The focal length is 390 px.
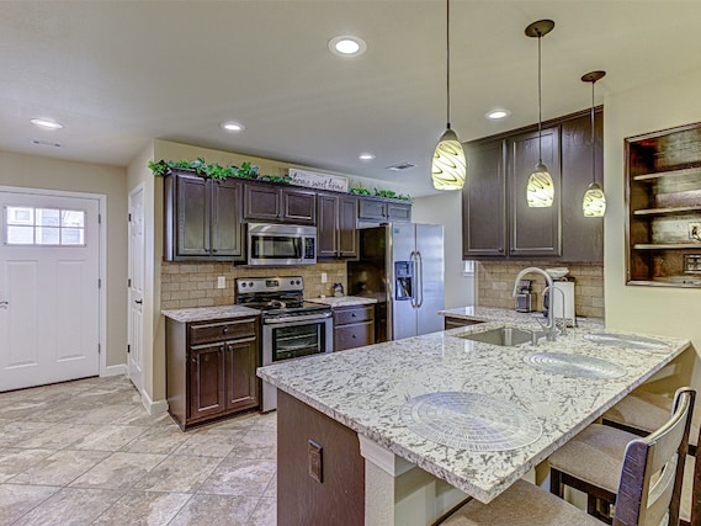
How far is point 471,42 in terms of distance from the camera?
197cm

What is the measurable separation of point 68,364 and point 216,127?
333 cm

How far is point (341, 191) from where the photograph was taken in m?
4.61

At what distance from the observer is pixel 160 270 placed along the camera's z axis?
365 cm

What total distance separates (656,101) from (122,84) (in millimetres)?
3341

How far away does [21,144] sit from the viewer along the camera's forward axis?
3.89 m

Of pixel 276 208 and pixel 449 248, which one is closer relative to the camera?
pixel 276 208

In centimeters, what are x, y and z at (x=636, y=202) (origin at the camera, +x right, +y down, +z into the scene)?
(190, -40, 254)

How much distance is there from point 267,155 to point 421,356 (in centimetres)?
308

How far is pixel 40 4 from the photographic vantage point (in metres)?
1.75

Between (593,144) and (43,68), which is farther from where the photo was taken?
(593,144)

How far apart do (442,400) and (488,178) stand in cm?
268

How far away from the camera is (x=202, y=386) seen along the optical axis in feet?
10.8

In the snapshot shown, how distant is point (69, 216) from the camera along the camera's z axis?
179 inches

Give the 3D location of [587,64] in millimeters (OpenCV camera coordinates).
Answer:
(1346, -1128, 2178)

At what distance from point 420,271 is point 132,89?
129 inches

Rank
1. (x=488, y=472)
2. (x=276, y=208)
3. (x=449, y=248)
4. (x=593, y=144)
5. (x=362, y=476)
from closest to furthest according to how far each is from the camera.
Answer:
1. (x=488, y=472)
2. (x=362, y=476)
3. (x=593, y=144)
4. (x=276, y=208)
5. (x=449, y=248)

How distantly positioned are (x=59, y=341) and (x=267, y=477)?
3.38 m

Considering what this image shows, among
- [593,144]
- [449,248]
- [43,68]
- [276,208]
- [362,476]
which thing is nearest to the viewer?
[362,476]

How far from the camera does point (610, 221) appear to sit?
260cm

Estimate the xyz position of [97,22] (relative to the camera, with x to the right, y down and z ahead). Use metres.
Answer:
(-1.17, -1.12, 1.87)

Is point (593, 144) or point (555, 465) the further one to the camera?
point (593, 144)

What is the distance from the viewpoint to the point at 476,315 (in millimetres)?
3259
